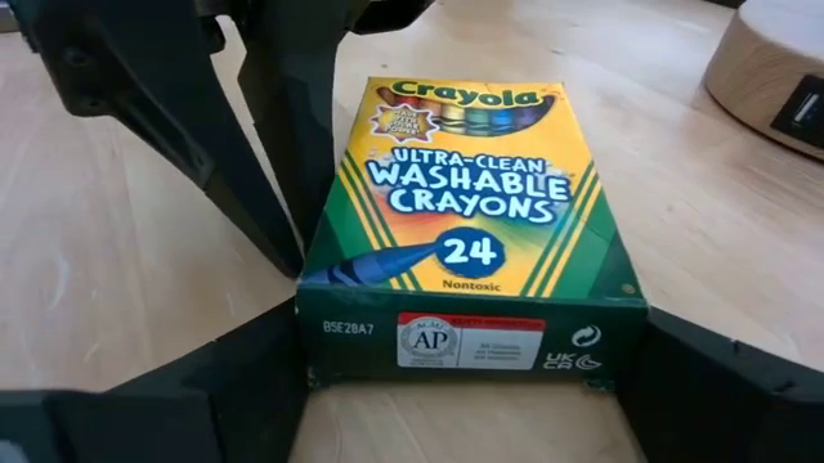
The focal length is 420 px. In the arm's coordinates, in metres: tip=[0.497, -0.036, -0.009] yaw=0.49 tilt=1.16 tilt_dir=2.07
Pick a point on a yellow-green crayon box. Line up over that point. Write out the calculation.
Yellow-green crayon box: at (470, 193)
Where the gripper would land: (454, 304)
Error right in the picture ~ 0.004 m
Error up in the picture ~ 0.017 m
Picture right, in the arm's axes = (cos(yaw), sin(yaw)) = (cos(0.49), sin(0.49)) = (0.882, 0.471)
Picture up, in the arm's axes = (-sin(yaw), cos(yaw)) = (-0.471, 0.882)
Move = error right * picture right + error up * picture up = 0.004 * (0.882, 0.471) + 0.017 * (-0.471, 0.882) = (-0.004, 0.017) m
Target = tip + move = (0.497, -0.036) + (-0.004, 0.017) = (0.493, -0.019) m
Distance to move = sqrt((-0.004)**2 + 0.017**2) = 0.017 m
Lined up before moving (within 0.02 m)? 0.017 < 0.02, so yes
